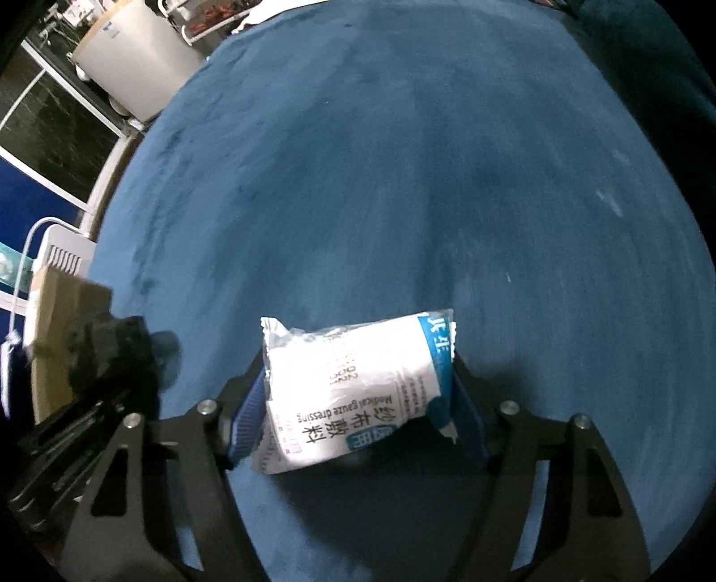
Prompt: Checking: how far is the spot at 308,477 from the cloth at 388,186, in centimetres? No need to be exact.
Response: 17 cm

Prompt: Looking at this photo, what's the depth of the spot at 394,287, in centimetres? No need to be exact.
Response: 14 cm

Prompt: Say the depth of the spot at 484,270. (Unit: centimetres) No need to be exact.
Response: 13 cm

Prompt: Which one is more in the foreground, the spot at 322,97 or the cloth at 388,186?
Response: the cloth at 388,186

